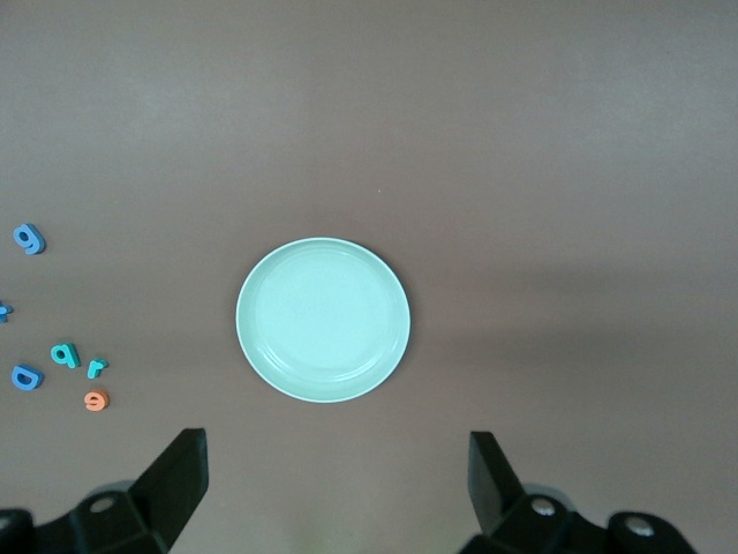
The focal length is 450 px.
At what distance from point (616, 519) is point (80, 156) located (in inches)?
22.86

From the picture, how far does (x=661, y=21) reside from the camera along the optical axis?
452mm

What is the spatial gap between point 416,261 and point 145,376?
0.368 meters

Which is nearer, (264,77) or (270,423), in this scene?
(264,77)

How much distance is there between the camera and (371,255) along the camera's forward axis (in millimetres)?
489

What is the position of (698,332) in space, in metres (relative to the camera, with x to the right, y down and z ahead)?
(0.390, 0.065, 0.528)

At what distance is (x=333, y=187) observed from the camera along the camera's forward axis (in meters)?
0.497

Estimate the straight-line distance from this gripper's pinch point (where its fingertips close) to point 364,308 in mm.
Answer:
364

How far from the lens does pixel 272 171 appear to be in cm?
49.4

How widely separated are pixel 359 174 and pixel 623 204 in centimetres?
29.6

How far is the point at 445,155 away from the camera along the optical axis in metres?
0.486

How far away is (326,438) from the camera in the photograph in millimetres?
574

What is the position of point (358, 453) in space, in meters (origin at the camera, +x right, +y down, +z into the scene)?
(-0.018, 0.226, 0.578)

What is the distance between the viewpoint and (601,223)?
1.640 ft

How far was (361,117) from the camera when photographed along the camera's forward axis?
479 mm

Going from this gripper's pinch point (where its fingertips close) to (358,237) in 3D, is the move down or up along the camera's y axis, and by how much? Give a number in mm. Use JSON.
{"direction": "up", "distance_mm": 107}

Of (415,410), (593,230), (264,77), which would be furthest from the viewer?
(415,410)

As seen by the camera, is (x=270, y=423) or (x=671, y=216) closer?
(x=671, y=216)

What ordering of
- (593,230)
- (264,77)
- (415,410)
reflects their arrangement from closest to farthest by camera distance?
(264,77) < (593,230) < (415,410)

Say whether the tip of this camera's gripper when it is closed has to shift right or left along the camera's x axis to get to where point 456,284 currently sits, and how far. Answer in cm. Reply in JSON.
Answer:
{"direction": "right", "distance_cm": 10.9}

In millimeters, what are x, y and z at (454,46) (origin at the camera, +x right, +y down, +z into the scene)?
(86, -241, 461)

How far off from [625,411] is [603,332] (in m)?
0.112

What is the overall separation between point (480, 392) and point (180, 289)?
1.264ft

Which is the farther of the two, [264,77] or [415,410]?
[415,410]

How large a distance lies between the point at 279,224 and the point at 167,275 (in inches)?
5.87

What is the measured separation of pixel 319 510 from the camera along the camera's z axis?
23.65 inches

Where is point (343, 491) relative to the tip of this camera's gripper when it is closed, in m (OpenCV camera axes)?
(-0.027, 0.223, 0.429)
